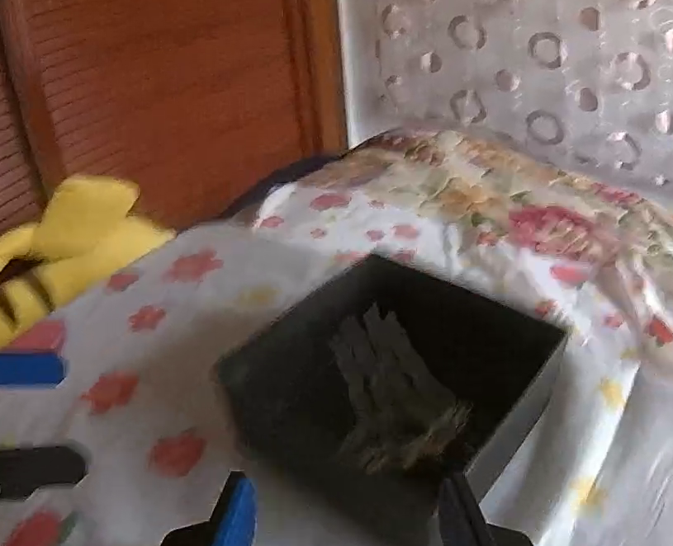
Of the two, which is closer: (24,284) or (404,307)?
(404,307)

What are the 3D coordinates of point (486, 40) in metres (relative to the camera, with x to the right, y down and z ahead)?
(0.581, -0.953, 1.826)

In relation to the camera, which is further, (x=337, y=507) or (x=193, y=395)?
(x=193, y=395)

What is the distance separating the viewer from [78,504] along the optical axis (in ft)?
0.769

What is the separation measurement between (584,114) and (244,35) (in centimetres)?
133.0

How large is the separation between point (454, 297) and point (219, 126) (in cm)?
94.8

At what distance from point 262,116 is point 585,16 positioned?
1272 millimetres

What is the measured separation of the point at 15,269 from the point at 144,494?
0.565 meters

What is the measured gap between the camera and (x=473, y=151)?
129.0 cm

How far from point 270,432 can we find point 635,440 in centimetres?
19.9

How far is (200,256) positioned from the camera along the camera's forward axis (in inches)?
17.80

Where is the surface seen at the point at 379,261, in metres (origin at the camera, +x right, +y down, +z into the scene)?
(0.026, -0.007, 0.307)

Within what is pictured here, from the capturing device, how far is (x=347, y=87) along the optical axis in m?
2.299

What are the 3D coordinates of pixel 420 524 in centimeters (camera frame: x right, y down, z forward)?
(3.2, 9.4, 17.3)

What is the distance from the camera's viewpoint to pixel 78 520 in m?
0.225

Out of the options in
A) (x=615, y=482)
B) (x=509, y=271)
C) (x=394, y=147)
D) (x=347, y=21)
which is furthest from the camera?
(x=347, y=21)

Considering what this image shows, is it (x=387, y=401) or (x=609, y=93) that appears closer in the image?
(x=387, y=401)

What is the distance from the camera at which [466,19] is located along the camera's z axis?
5.996 ft

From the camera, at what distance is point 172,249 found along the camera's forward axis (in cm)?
47.1

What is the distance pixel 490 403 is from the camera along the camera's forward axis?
25.3 centimetres

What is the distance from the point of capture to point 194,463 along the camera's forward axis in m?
0.256

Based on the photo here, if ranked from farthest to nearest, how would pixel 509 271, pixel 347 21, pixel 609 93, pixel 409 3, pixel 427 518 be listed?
1. pixel 347 21
2. pixel 409 3
3. pixel 609 93
4. pixel 509 271
5. pixel 427 518

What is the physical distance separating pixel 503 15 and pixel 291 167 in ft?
3.739
